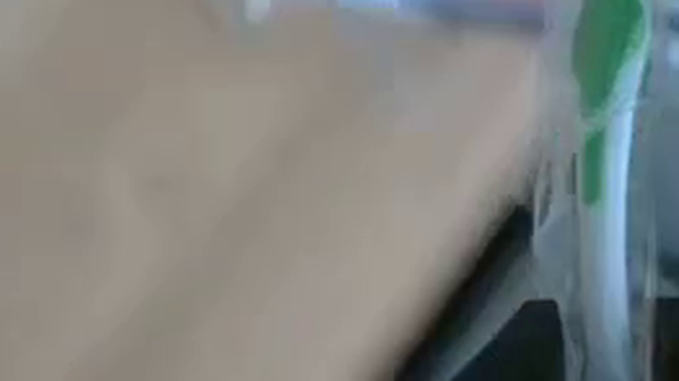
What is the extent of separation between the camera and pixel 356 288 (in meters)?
0.39

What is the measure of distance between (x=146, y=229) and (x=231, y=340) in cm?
6.9

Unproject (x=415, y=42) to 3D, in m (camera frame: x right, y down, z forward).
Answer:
(0.033, -0.062, 0.353)

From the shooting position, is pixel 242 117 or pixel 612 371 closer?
pixel 612 371

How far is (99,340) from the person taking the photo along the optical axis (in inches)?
12.03

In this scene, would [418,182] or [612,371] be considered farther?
[418,182]

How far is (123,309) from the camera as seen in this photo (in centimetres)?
30.7

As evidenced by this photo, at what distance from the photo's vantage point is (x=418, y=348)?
434 mm

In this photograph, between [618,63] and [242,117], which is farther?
[242,117]

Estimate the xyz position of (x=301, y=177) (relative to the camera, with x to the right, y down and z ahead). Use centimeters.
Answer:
(-1.3, -0.5, 33.9)

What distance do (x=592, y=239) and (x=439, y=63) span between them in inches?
11.10

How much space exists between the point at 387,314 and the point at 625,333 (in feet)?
1.08

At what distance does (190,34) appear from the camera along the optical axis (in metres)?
0.28

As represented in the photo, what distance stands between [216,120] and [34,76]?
0.06m

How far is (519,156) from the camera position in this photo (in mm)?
439

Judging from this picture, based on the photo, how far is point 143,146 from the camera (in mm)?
287

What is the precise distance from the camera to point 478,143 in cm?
40.9

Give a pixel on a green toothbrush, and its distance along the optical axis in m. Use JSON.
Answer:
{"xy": [607, 29], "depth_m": 0.101}
